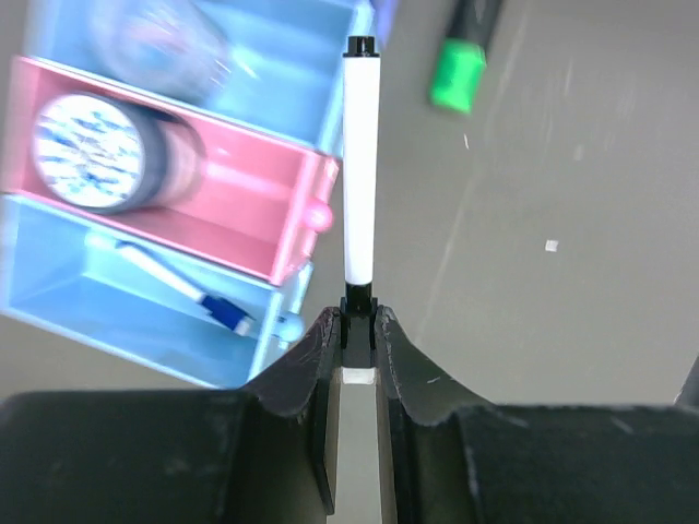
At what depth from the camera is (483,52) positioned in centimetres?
25.6

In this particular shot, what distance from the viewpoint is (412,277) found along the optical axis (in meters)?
0.30

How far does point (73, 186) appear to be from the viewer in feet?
0.77

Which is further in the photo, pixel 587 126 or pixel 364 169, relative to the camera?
pixel 587 126

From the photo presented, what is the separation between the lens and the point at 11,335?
340 millimetres

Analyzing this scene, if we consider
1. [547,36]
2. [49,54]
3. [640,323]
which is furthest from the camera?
[640,323]

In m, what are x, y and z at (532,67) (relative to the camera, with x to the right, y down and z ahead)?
(0.112, -0.123, 0.267)

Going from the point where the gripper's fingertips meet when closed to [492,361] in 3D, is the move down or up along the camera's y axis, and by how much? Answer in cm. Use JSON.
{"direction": "down", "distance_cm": 5.2}

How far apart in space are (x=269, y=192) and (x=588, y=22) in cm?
22.8

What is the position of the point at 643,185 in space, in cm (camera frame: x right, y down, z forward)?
(18.6, -5.0, 27.2)

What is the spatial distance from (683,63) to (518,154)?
108 mm

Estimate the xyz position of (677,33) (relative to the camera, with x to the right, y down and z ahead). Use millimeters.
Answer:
(195, -138, 255)

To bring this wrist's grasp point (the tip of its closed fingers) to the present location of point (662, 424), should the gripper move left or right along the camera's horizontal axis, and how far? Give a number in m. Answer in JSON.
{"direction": "right", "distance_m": 0.023}

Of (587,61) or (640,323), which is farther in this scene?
(640,323)

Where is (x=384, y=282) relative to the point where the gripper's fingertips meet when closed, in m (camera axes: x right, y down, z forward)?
(0.020, -0.005, 0.152)

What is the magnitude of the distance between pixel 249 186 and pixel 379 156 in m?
0.09

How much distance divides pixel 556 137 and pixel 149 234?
256 millimetres

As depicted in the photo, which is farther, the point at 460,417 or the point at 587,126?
the point at 587,126

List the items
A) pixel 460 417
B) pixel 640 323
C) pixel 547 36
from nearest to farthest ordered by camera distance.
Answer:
pixel 460 417, pixel 547 36, pixel 640 323

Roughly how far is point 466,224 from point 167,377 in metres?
0.25

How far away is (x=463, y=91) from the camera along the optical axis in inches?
10.22

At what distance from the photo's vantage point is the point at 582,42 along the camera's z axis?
261 millimetres

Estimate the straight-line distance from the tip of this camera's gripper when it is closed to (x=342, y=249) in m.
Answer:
0.15

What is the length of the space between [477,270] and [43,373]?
35.2cm

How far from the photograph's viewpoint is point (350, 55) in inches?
4.24

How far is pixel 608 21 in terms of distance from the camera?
0.845ft

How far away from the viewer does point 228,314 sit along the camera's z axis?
0.987 ft
